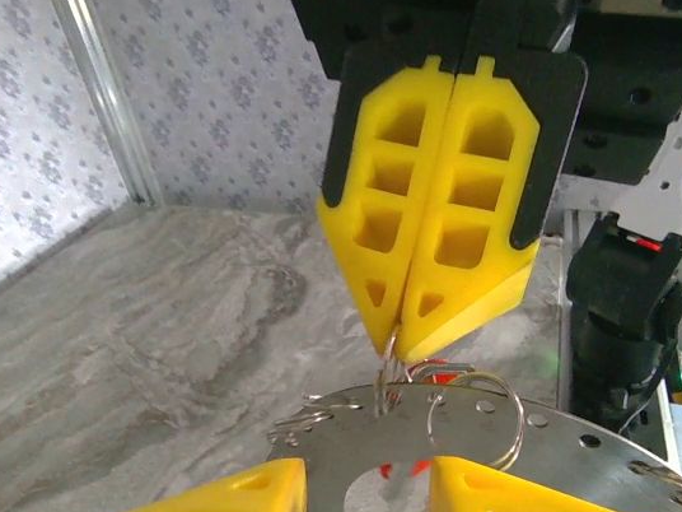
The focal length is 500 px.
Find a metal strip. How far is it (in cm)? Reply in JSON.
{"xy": [76, 17], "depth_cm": 74.6}
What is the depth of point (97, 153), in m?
0.84
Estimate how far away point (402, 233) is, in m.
0.11
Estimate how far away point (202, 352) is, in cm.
53.4
